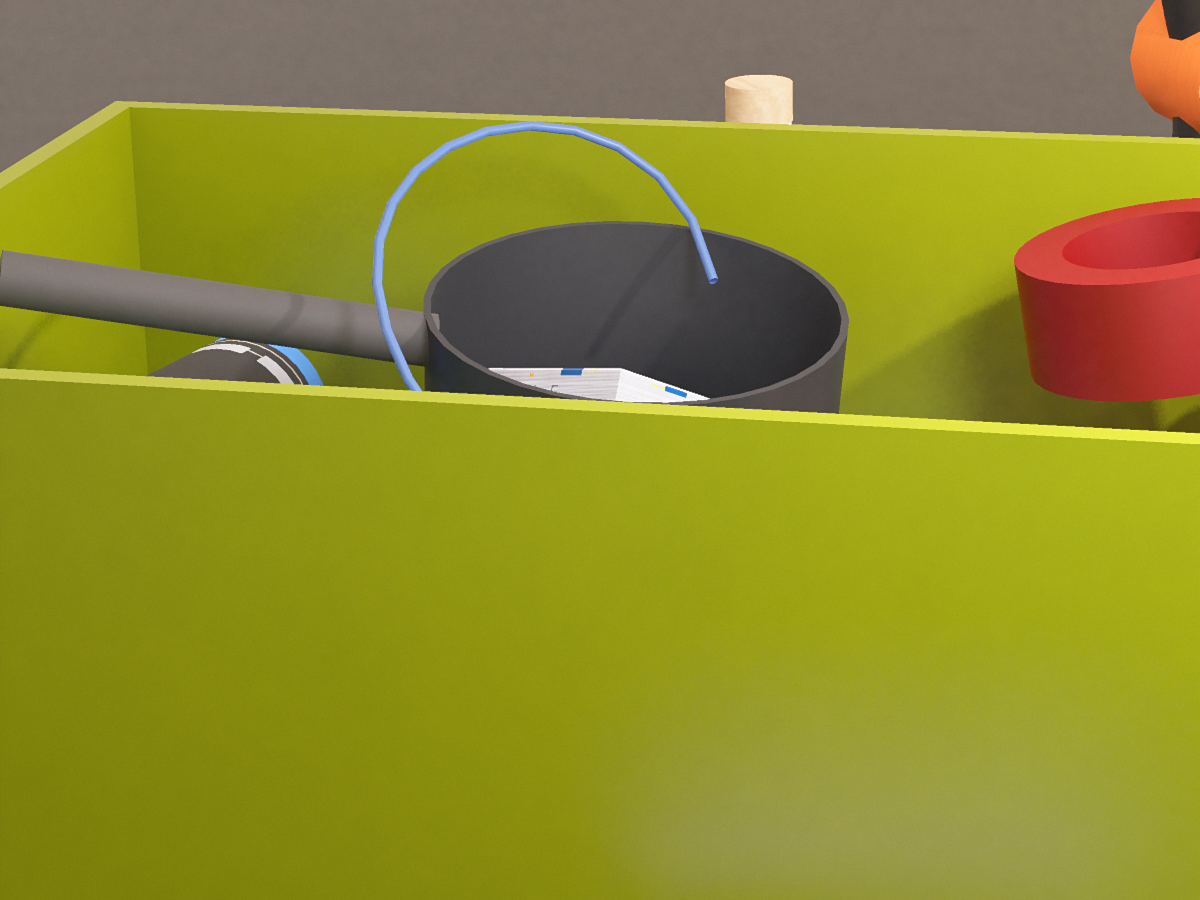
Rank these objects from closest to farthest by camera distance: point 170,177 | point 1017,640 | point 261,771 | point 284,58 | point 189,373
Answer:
point 1017,640 → point 261,771 → point 189,373 → point 170,177 → point 284,58

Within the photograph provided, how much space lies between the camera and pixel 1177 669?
1135 millimetres

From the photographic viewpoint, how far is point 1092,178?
1.489 meters

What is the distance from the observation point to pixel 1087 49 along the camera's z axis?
2.652 m

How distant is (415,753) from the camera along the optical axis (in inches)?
47.78

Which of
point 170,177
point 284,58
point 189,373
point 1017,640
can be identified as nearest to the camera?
point 1017,640

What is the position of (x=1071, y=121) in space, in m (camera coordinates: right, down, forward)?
(0.328, -0.229, 2.437)

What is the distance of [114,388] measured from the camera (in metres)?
1.196

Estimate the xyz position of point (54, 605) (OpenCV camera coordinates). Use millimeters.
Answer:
(-192, 55, 1230)

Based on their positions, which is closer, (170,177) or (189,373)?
(189,373)

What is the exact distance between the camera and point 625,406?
3.804ft

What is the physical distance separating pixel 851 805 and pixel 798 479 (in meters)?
0.117

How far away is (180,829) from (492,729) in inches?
4.99

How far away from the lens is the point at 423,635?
1198mm

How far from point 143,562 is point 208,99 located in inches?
54.69

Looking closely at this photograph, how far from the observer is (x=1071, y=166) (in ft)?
4.888

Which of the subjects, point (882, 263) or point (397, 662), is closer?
point (397, 662)

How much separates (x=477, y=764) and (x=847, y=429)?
18.3cm

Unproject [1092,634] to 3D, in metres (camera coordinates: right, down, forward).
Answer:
(0.160, 0.060, 1.139)

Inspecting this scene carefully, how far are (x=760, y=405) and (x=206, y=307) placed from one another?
21.9 centimetres

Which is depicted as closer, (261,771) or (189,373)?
(261,771)

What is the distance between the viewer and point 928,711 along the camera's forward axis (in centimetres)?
116.1

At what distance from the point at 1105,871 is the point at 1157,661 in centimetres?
7.8
